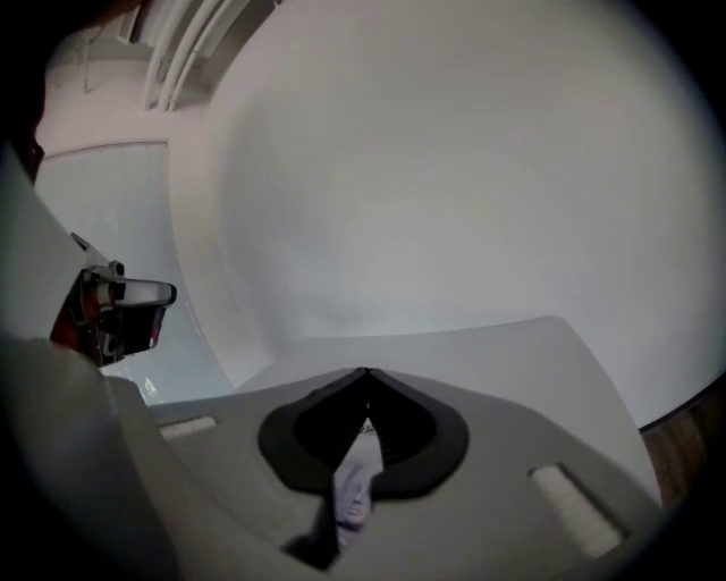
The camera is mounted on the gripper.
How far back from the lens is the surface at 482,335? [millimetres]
323 mm
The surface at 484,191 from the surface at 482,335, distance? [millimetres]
295 mm
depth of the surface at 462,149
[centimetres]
25.5 cm
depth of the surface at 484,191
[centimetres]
26.5 cm
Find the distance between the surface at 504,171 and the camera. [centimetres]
23.4 cm
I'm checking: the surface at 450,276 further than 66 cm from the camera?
no
